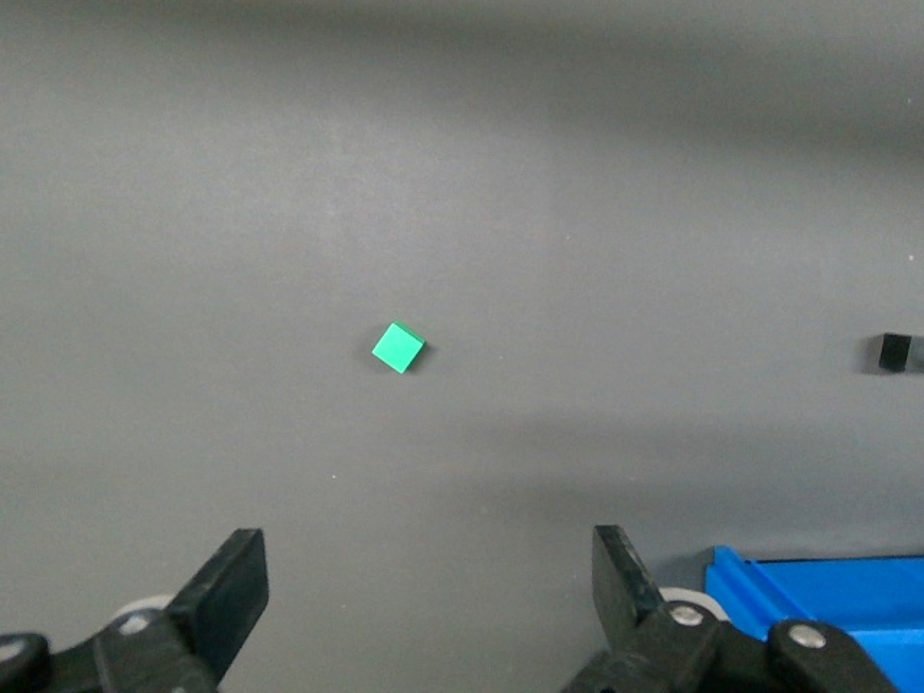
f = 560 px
Q1. In image space from the wrist cam, does the gripper go up or down toward the green cube?
A1. To face the green cube head-on, the arm should shift in its camera frame up.

Q2. The green cube: how far in front of the fingers, along the direction the hand points?
A2. The approach-axis offset between the TCP and the green cube is 39.1 centimetres.

Q3. Does the end effector need a leftward or rightward shift to align with the green cube?
A3. To reach the green cube, the hand has to go left.

